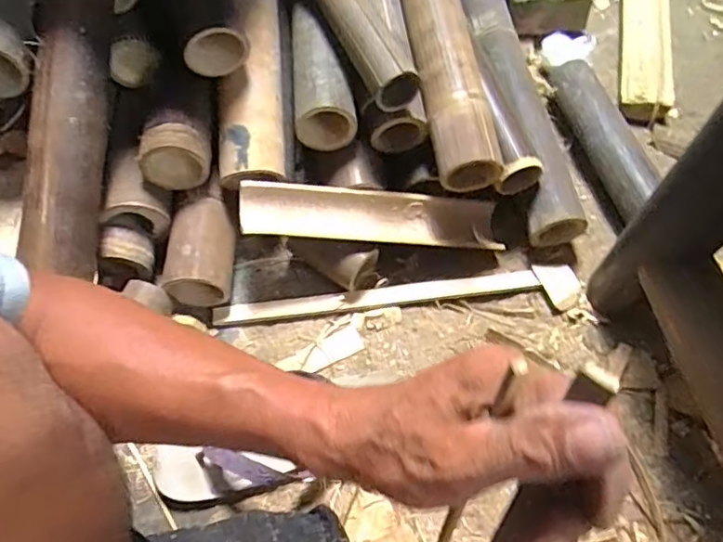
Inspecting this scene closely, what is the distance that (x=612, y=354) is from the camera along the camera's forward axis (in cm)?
59.4

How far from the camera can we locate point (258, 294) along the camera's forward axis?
0.646m

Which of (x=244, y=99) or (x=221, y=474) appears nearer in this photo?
(x=221, y=474)

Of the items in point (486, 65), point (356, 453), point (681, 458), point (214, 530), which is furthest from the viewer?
point (486, 65)

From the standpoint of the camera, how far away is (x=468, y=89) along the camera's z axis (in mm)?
588

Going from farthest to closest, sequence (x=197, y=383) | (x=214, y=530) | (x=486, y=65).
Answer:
(x=486, y=65) → (x=214, y=530) → (x=197, y=383)

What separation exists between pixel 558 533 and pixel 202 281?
443mm

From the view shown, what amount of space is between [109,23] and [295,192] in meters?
0.308

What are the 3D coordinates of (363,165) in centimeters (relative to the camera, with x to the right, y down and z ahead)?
(0.3, -12.5, 66.1)

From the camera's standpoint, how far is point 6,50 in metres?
0.530

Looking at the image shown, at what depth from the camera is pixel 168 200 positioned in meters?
0.615

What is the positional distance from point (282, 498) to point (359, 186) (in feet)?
1.103

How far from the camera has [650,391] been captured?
0.583m

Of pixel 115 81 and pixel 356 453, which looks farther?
pixel 115 81

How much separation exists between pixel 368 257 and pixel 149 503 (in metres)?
0.326

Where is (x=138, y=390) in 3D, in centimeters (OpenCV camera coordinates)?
(-11.5, 6.1, 28.8)

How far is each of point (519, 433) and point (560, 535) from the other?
51mm

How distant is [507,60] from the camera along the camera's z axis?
0.733 metres

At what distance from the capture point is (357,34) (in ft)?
1.910

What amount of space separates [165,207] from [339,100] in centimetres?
22.4

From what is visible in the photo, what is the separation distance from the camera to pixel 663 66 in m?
0.775

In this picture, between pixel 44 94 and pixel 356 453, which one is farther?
pixel 44 94

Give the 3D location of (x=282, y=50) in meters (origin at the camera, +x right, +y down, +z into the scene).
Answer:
(-0.093, -0.258, 0.653)
